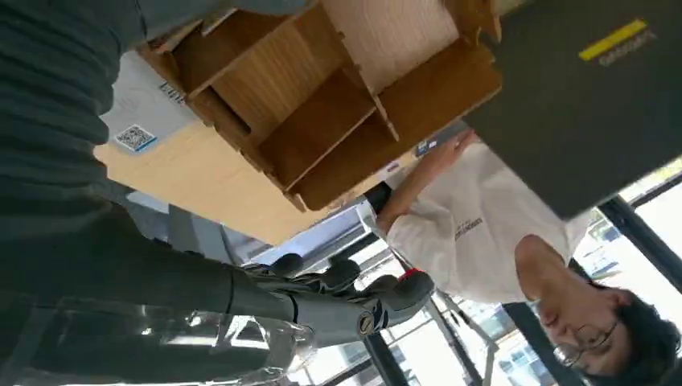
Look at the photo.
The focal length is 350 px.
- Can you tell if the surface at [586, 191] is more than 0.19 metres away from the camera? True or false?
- True
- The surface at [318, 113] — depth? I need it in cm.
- 28.1 centimetres
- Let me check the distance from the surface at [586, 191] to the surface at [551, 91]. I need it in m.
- 0.107 metres
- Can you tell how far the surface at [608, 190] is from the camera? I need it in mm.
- 272 millimetres
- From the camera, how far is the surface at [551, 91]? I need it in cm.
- 32.5 centimetres
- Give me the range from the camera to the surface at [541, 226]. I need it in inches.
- 33.7 inches
